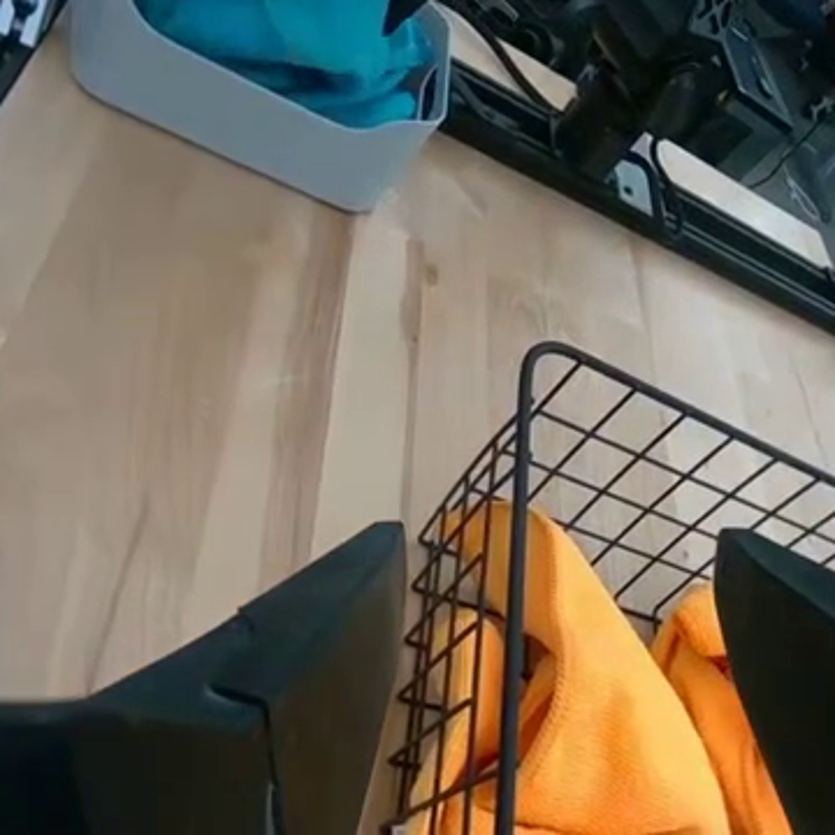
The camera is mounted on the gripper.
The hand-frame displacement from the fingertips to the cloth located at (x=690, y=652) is 8.0 cm to the right, 17.1 cm down and 19.8 cm forward.
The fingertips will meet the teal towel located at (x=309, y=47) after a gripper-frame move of 10.8 cm to the left, 10.0 cm up and 33.2 cm forward.
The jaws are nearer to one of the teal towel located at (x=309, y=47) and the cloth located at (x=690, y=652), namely the cloth.
